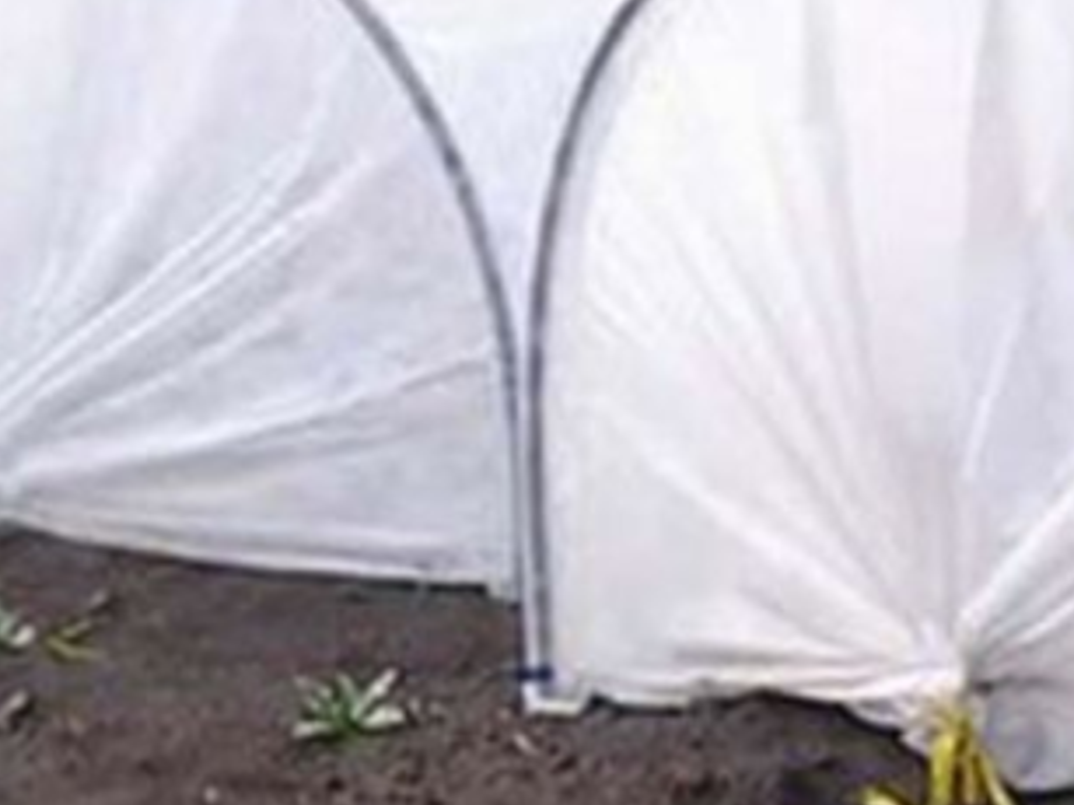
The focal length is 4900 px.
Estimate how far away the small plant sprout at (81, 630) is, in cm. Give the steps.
Edges: (102, 589), (78, 662)
Real size ≈ 8.3 cm
Size in pixels = √((102 - 78)² + (662 - 589)²) = 77 px
Distance = focal length × real size / size in pixels = 4900 × 8.3 / 77 = 528.2 cm
